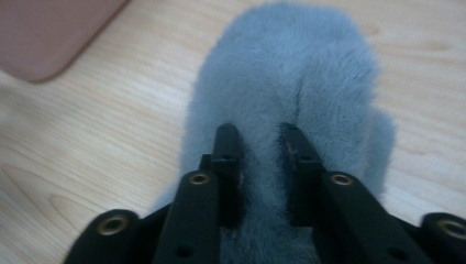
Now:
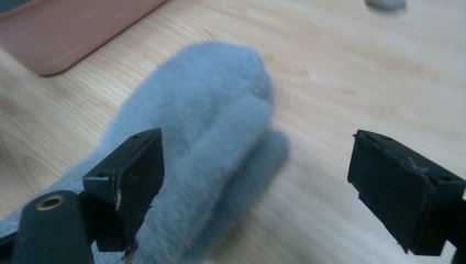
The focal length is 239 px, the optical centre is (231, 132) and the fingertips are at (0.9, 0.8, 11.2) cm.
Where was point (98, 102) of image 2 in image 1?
[122, 107]
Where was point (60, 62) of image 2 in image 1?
[56, 59]
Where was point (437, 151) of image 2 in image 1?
out of view
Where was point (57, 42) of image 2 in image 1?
[46, 34]
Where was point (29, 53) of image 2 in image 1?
[11, 55]
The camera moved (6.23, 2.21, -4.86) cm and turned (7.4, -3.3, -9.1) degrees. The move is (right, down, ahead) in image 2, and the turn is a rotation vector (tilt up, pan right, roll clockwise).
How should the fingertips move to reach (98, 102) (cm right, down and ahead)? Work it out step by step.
Same point in image 1: (122, 107)
Lens distortion: small
Corrected for the turn = (122, 107) rotated by (-7.4, 3.3, 9.1) degrees = (142, 123)
Disparity in x = 142 - 98 = 44 px
Pixels from centre = 142 - 231 = -89 px
Depth = (focal length * move right - pixels from centre * move ahead) / disparity = (239 * 6.23 - (-89) * (-4.86)) / 44 = (1488.97 - 432.54) / 44 = 1056.43 / 44 = 24.0 cm
Right of the camera: about -13.5 cm
Down from the camera: about -3.0 cm
Offset = (right, down, depth) - fingertips = (-13.5, -3.0, 24.0) - (0.9, 0.8, 11.2) = (-14.4, -3.8, 12.8) cm
If I closed now, would that point be between the fingertips? no
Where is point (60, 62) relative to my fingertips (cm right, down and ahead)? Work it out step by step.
Same point in image 1: (56, 59)
Lens distortion: small
Corrected for the turn = (56, 59) rotated by (-7.4, 3.3, 9.1) degrees = (92, 70)
Disparity in x = 92 - 60 = 32 px
Pixels from centre = 92 - 231 = -139 px
Depth = (focal length * move right - pixels from centre * move ahead) / disparity = (239 * 6.23 - (-139) * (-4.86)) / 32 = (1488.97 - 675.54) / 32 = 813.43 / 32 = 25.4 cm
Right of the camera: about -18.4 cm
Down from the camera: about -7.6 cm
Offset = (right, down, depth) - fingertips = (-18.4, -7.6, 25.4) - (0.9, 0.8, 11.2) = (-19.3, -8.4, 14.2) cm
If I closed now, would that point be between the fingertips? no
